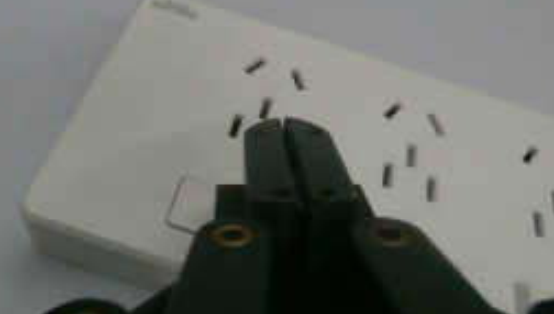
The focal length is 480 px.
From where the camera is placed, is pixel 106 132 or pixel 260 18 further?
pixel 260 18

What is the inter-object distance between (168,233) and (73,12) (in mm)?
107

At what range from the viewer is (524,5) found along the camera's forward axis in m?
0.238

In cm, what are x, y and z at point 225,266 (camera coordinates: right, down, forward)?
(-0.7, 1.5, 6.6)

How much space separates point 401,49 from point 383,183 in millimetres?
87

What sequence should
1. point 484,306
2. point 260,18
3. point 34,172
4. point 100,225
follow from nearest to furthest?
point 484,306, point 100,225, point 34,172, point 260,18

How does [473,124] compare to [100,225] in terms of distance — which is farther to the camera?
[473,124]

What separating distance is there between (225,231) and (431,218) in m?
0.076

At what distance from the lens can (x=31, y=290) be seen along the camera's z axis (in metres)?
0.121

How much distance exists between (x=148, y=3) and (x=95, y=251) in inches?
3.19

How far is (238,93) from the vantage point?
5.45 inches

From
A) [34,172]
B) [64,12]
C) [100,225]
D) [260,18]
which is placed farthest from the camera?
[260,18]

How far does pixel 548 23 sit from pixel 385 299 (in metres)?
0.222

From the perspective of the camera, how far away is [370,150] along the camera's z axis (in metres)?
0.139

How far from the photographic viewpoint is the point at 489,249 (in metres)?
0.131

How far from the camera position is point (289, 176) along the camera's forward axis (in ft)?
0.282

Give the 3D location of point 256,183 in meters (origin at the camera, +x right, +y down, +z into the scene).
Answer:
(-0.004, 0.005, 0.084)

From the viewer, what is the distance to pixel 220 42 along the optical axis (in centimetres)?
14.7

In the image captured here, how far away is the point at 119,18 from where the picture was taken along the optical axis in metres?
0.175

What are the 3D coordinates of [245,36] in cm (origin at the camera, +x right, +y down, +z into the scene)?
(-1.0, -3.9, 15.0)

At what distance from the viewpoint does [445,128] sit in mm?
150

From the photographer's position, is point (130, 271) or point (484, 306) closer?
point (484, 306)
